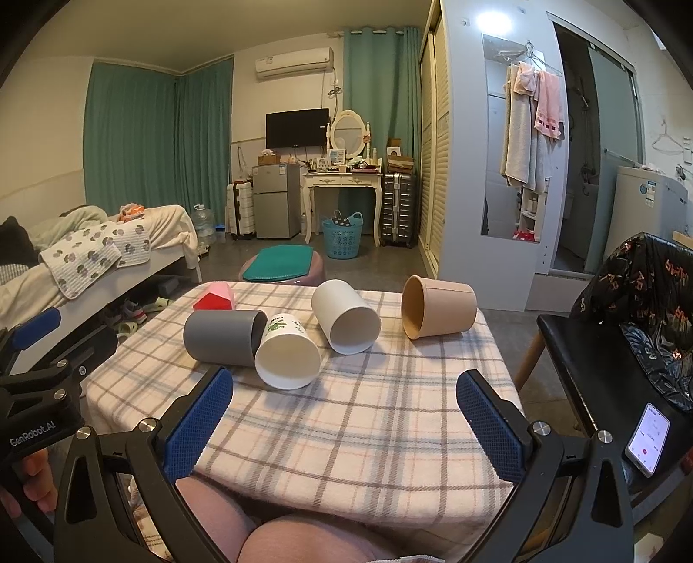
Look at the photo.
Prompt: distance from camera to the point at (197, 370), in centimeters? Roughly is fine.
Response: roughly 30 centimeters

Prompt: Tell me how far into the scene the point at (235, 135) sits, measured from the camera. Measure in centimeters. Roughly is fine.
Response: roughly 277 centimeters

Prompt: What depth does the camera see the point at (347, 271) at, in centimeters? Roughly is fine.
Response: roughly 201 centimeters

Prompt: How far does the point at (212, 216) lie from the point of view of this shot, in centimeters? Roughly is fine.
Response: roughly 281 centimeters

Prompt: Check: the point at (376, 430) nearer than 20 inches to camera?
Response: yes

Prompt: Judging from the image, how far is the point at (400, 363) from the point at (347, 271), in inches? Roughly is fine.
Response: roughly 67 inches

